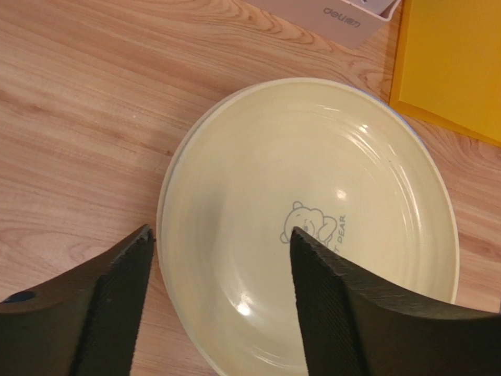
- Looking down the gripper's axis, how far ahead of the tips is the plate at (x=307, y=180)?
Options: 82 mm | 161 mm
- 82 mm
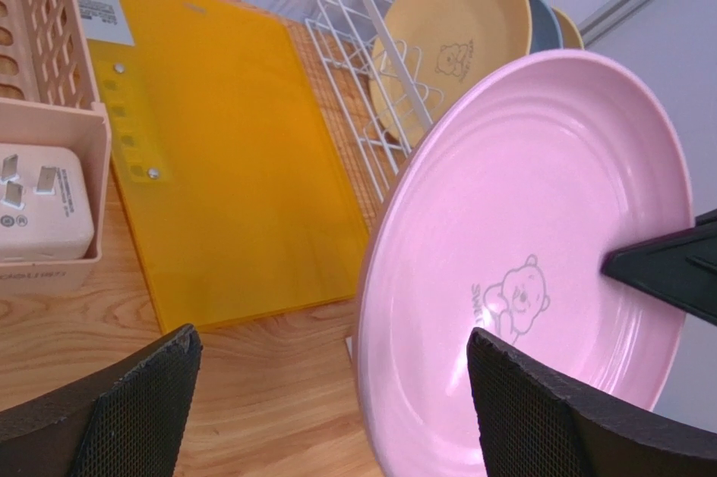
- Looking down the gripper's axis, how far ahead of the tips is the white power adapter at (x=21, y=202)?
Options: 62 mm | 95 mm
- 95 mm
